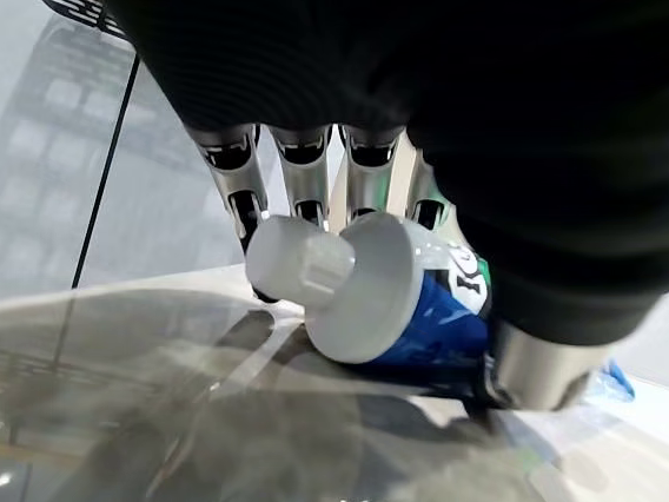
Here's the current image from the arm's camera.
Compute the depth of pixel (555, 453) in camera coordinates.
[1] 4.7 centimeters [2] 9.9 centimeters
2
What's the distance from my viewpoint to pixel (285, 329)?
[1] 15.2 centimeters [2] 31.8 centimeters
1
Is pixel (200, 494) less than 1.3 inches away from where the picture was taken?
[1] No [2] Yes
1
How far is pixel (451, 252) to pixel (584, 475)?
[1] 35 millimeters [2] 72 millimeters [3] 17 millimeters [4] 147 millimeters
2
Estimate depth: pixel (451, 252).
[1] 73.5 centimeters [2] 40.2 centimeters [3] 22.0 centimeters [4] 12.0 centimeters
4
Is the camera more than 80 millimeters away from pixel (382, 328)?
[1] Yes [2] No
1
